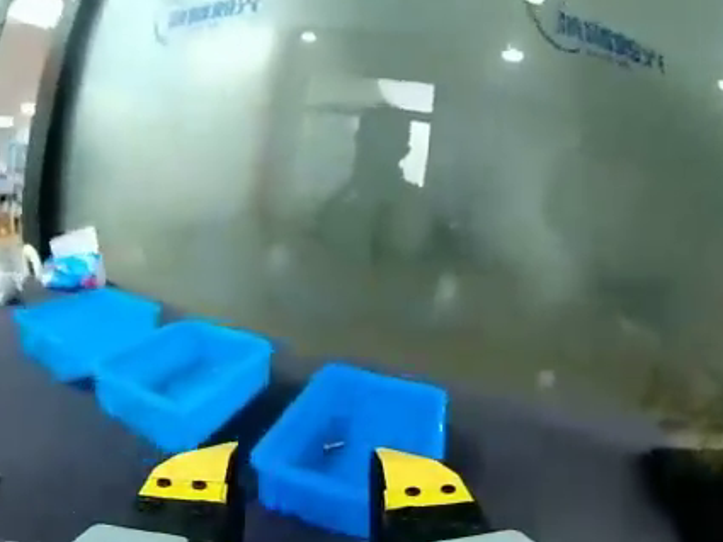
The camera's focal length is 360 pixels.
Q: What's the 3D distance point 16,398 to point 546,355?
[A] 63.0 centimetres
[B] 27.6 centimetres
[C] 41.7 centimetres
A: A
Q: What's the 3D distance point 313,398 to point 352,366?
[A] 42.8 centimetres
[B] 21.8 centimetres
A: B
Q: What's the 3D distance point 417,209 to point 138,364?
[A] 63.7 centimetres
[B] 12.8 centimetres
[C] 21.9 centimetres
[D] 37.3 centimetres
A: D
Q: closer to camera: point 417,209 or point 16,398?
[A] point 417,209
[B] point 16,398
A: B
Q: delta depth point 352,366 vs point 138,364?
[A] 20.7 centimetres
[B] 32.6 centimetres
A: A
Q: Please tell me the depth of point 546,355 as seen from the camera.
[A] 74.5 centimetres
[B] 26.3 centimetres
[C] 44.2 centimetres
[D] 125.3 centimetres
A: C
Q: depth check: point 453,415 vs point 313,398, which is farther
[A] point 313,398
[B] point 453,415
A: B
